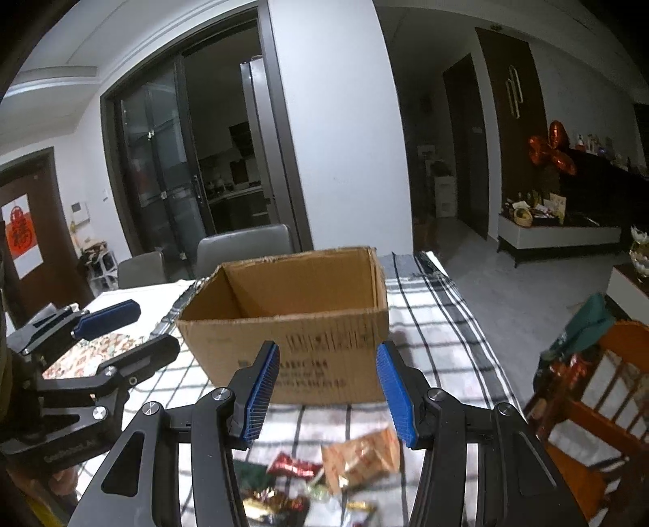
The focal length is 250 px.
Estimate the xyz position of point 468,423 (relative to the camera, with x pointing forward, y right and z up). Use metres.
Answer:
(0.064, 0.047, -0.048)

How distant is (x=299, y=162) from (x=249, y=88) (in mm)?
723

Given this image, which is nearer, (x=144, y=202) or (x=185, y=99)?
(x=185, y=99)

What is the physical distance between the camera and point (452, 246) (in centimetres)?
232.9

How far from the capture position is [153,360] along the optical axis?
0.105 meters

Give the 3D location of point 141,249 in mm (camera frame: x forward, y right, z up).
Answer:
(1701, -1603, 260)

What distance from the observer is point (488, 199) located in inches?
84.97

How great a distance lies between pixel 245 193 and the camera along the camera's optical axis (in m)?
3.224

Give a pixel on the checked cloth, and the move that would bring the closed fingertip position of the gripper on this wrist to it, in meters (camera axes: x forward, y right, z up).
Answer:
(442, 349), offset (0.205, 0.169, -0.067)

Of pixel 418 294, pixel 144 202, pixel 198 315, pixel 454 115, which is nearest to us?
pixel 198 315

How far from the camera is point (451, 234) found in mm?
2626

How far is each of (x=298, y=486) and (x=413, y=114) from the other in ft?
12.552

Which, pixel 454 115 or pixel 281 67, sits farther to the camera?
pixel 454 115

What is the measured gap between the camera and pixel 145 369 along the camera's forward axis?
98 mm

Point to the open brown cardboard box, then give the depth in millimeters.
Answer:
[292,324], 219 millimeters

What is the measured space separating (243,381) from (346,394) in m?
0.216

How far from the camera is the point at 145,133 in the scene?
1.250 meters

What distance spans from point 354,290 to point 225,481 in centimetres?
32.9

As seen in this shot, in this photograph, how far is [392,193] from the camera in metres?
1.288
